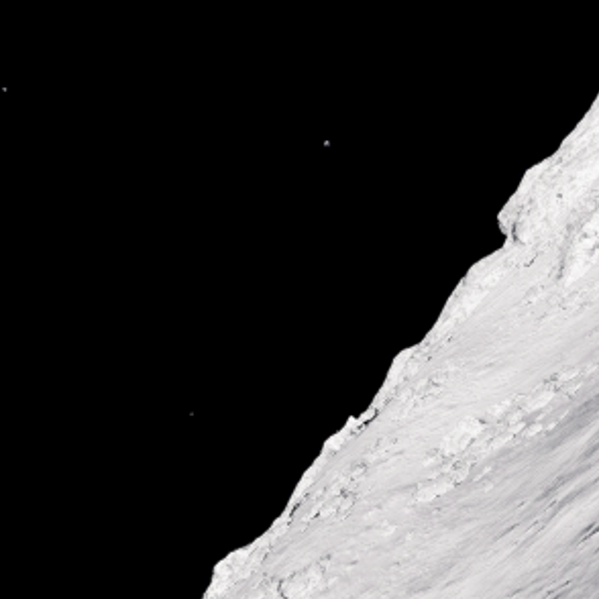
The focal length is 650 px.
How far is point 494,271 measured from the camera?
65.7m

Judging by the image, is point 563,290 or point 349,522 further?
point 563,290

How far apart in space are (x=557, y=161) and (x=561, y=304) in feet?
106

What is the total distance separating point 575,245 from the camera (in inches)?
1967

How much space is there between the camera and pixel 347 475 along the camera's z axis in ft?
142

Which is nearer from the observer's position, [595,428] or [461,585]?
[461,585]

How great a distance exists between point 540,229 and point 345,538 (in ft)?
137

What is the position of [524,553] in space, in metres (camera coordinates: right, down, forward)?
(7.17, 8.20, 20.47)

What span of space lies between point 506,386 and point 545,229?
2967 centimetres

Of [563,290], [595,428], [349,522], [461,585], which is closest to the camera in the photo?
[461,585]

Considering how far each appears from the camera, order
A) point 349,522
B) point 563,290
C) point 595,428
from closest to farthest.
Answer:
point 595,428 → point 349,522 → point 563,290

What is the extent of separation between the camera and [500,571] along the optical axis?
823 inches

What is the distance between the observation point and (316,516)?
41657 mm

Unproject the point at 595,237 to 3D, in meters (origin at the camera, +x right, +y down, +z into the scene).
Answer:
(20.73, -3.83, 49.53)

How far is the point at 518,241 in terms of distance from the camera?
7117 centimetres

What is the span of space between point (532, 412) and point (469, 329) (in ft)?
80.0

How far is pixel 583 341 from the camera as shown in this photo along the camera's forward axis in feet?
122

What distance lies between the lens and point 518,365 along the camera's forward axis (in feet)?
136

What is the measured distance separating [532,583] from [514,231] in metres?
58.6

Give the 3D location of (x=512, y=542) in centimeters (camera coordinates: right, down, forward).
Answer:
(733, 851, 2214)

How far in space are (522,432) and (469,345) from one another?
21.4 meters

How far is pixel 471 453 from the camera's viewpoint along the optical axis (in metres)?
32.6
